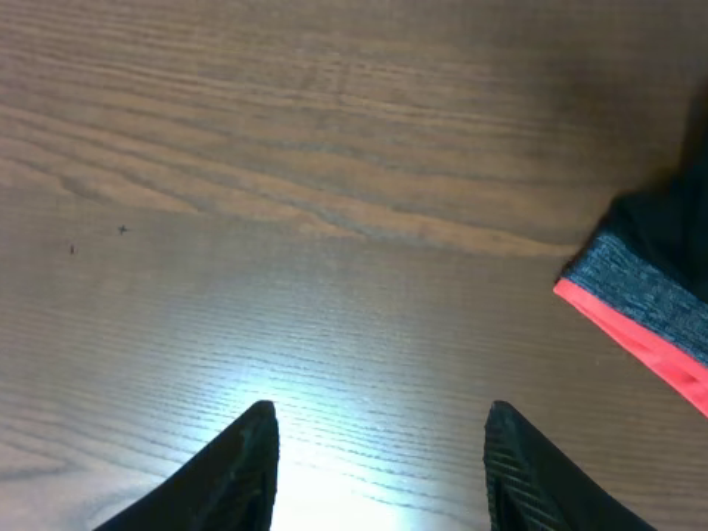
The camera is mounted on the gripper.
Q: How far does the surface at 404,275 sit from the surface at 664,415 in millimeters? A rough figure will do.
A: about 183 millimetres
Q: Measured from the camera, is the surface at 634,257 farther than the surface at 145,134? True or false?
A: false
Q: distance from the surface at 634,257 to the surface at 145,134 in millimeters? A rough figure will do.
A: about 320 millimetres
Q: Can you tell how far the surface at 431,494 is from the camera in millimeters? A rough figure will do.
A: about 303 millimetres
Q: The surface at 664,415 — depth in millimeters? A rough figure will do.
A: about 284 millimetres
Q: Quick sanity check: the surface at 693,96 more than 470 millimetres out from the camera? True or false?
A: false
